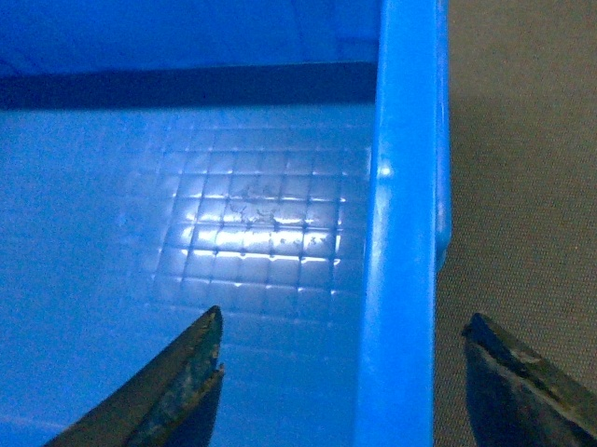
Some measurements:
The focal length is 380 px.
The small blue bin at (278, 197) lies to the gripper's left.
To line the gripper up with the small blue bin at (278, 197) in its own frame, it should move 3.0 centimeters to the left and 4.4 centimeters down.
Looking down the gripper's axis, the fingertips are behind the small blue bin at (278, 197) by 16.9 centimeters.
